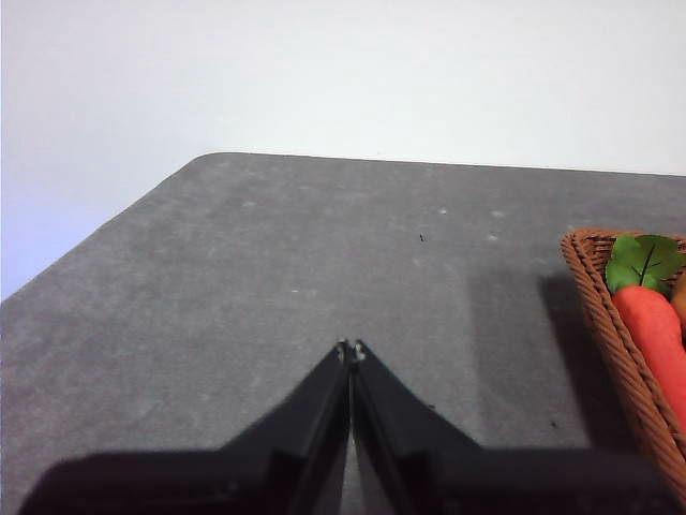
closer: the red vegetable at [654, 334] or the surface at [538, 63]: the red vegetable at [654, 334]
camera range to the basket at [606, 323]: 280 mm
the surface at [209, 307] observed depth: 397 mm
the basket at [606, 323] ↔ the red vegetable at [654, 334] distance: 49 mm
